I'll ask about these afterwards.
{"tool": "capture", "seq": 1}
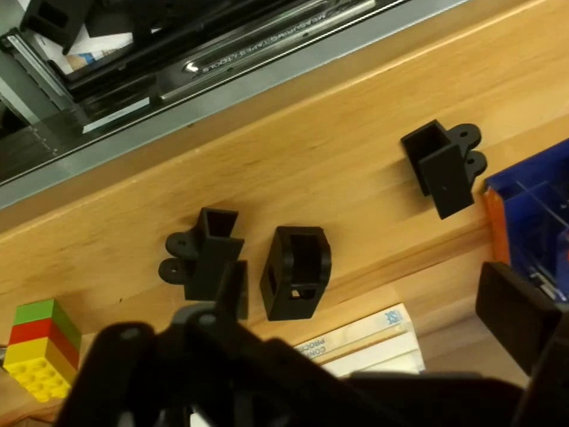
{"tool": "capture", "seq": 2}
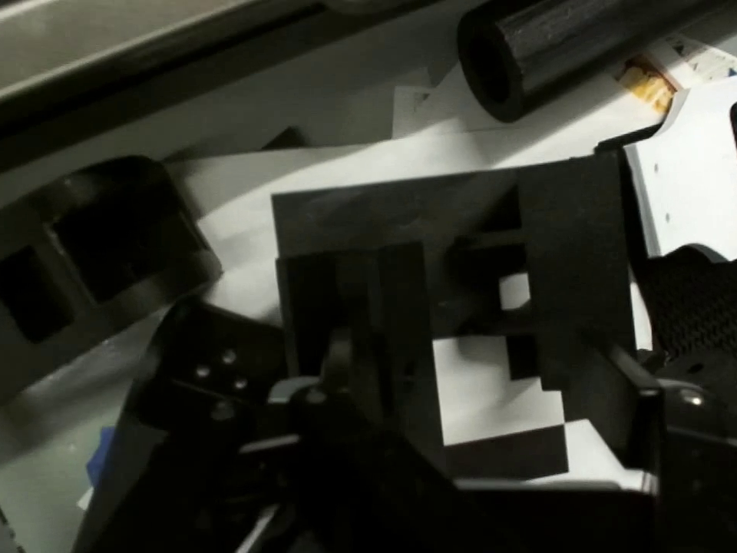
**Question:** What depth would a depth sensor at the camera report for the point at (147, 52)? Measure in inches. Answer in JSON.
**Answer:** {"result_in": 5.5}

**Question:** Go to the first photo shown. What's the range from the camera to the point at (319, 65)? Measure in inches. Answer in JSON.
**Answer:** {"result_in": 13.2}

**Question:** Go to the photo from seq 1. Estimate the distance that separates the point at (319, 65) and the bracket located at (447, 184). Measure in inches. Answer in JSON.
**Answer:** {"result_in": 5.5}

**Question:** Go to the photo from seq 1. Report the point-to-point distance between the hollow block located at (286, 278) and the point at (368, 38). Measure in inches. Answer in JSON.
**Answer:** {"result_in": 8.0}

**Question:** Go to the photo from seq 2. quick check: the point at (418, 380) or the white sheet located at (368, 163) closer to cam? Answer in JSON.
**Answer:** {"result": "point at (418, 380)"}

